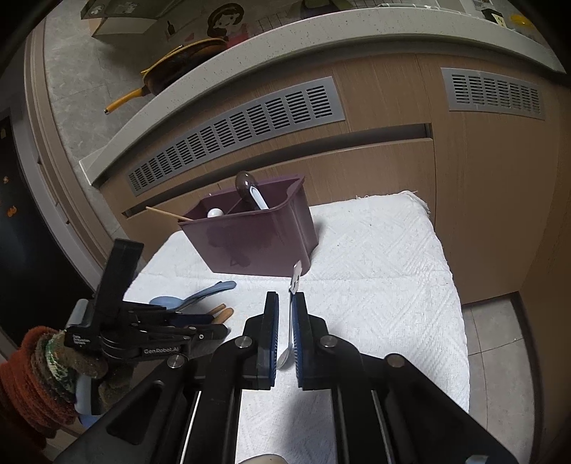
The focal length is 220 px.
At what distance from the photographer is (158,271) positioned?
1.395 ft

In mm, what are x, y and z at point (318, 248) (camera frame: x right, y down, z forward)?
(50, 9, 318)

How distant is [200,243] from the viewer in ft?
1.028

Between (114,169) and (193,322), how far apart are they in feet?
1.890

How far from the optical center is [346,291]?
0.239 meters

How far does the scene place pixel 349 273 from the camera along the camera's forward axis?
0.257 metres

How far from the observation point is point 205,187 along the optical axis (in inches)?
18.63

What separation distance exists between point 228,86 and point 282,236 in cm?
30.1

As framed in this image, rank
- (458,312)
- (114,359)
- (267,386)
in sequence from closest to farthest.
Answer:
(267,386) → (114,359) → (458,312)

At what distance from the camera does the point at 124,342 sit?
0.127 m

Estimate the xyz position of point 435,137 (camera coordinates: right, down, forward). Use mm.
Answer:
(264, -182, 281)

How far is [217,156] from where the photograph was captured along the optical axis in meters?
0.412

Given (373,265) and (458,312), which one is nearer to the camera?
(458,312)

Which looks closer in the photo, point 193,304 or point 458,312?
point 458,312

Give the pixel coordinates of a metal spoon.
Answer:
[295,280]

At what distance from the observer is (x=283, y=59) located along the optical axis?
0.264m

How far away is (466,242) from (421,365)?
405 mm

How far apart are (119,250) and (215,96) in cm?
33.8
